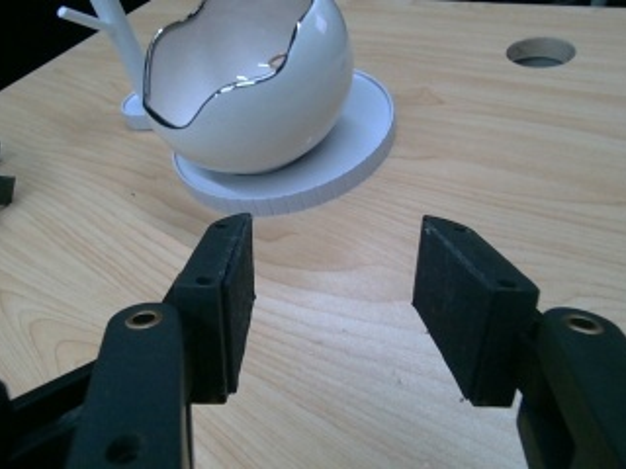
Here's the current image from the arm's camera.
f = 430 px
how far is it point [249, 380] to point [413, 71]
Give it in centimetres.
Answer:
28.3 centimetres
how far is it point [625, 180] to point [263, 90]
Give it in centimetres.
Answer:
20.7 centimetres
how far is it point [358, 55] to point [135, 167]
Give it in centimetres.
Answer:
22.4 centimetres
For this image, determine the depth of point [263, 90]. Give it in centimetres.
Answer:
21.1 centimetres
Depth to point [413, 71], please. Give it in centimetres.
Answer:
35.8 centimetres
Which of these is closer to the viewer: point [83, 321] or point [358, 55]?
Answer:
Point [83, 321]
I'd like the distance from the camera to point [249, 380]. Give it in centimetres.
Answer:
20.3 centimetres
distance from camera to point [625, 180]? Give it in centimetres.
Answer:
24.3 centimetres
